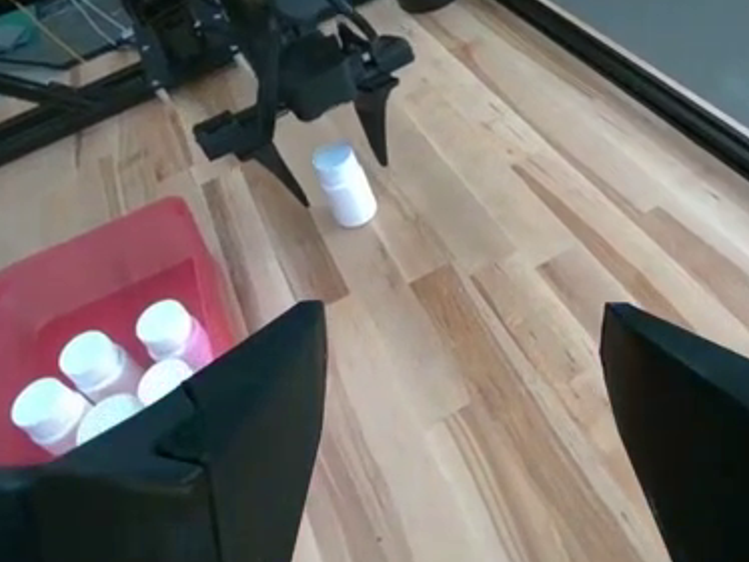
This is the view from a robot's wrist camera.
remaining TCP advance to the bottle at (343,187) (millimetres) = 425
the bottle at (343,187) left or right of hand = left
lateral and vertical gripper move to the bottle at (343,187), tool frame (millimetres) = left: 68 and down: 115
